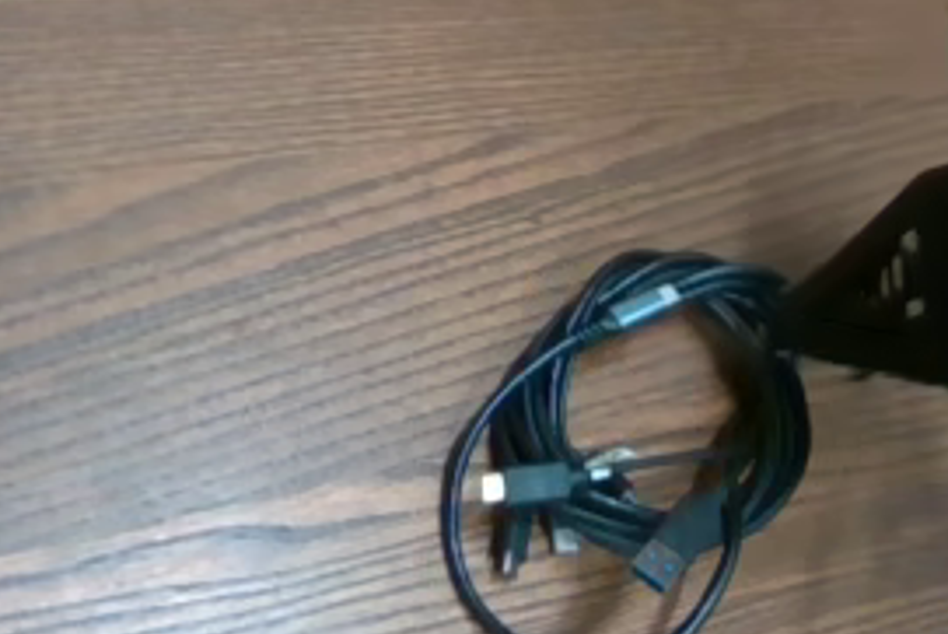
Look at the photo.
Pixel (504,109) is 0.000m above the tabletop.
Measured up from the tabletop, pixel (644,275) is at 0.026m.
